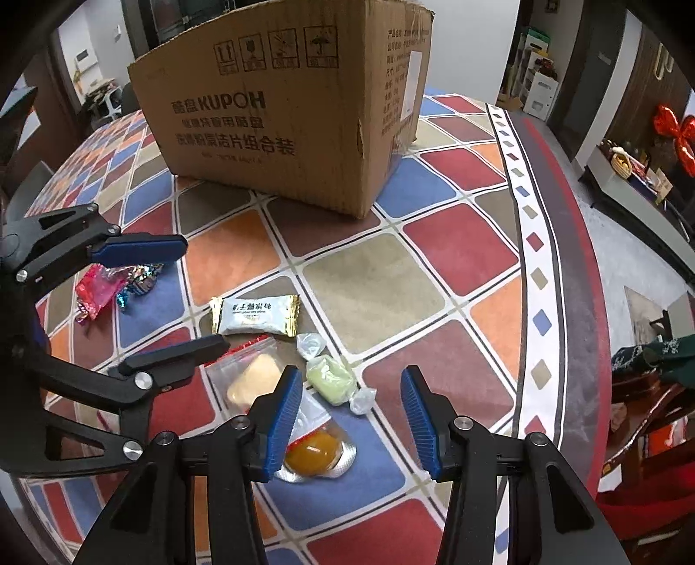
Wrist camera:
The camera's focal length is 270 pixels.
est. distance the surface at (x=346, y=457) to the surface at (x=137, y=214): 29.7 cm.
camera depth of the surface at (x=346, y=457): 11.2 cm.
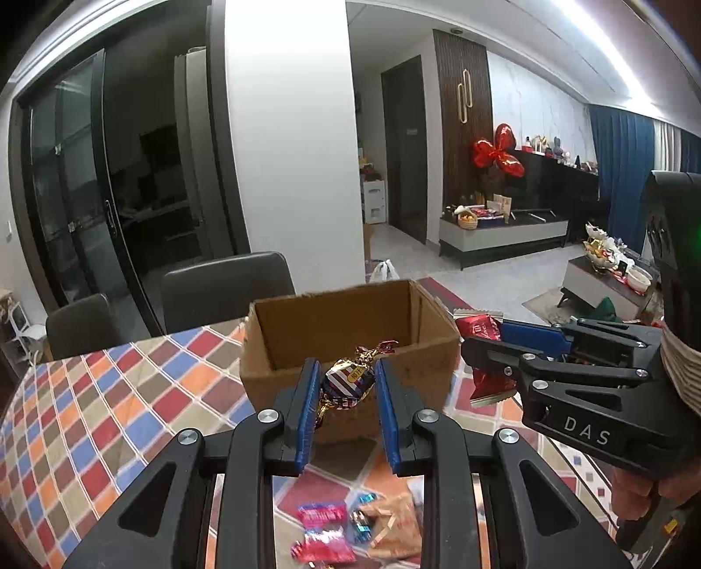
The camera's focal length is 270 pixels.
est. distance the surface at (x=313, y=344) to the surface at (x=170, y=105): 165.1 cm.
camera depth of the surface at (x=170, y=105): 100.1 cm.
